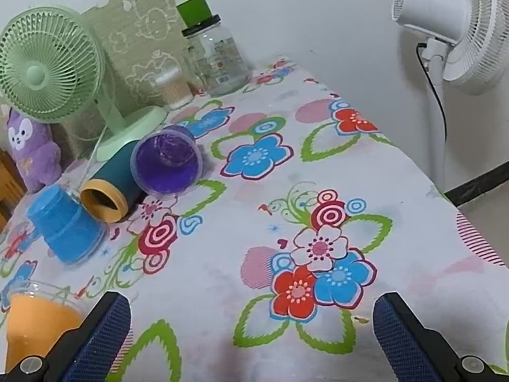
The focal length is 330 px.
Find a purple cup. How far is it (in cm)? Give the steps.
Position in the image: (166, 162)
Opposite edges: (152, 134), (181, 192)
Span in the image = sqrt((181 - 152)**2 + (192 - 134)**2) = 65 px
Real span ~ 7.3 cm
Depth = focal length * real span / span in the image = 330 * 7.3 / 65 = 37.1 cm
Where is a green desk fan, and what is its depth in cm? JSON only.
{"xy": [48, 57], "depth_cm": 41.0}
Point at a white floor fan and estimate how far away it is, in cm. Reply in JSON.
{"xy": [470, 23], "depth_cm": 44.5}
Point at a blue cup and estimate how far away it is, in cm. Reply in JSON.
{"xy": [66, 225], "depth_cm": 31.5}
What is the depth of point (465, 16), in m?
0.45
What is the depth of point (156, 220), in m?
0.34
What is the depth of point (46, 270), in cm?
36.1
